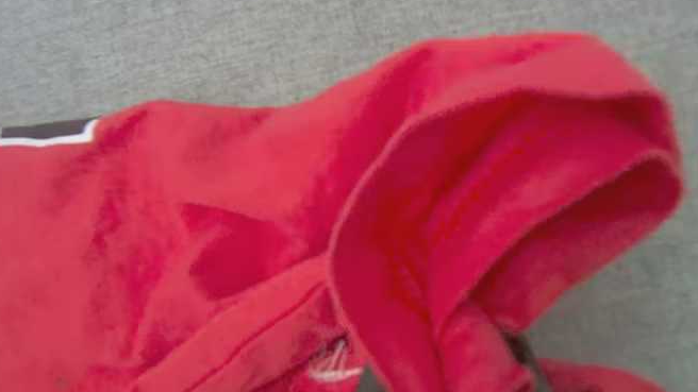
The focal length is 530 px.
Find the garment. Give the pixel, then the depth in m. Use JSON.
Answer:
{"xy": [83, 307], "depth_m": 0.141}

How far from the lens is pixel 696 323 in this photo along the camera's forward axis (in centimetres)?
10.7

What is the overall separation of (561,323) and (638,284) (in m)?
0.021

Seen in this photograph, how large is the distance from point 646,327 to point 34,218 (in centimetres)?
15.7

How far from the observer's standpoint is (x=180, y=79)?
15.4 cm

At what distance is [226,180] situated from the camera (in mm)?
131

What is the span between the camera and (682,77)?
4.74 inches

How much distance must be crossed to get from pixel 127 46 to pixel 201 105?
0.036m

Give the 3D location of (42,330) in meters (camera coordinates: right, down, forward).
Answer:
(-0.078, 0.035, 0.144)

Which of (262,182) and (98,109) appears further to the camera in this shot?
(98,109)

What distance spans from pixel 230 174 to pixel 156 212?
0.075 feet

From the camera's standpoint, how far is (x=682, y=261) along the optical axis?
111 mm

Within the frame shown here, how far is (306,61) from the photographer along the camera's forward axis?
0.147 metres

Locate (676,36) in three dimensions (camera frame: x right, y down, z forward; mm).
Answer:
(81, -41, 123)

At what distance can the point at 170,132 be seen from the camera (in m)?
0.141

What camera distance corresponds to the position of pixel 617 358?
11.1cm

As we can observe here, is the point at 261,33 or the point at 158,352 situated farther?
the point at 261,33
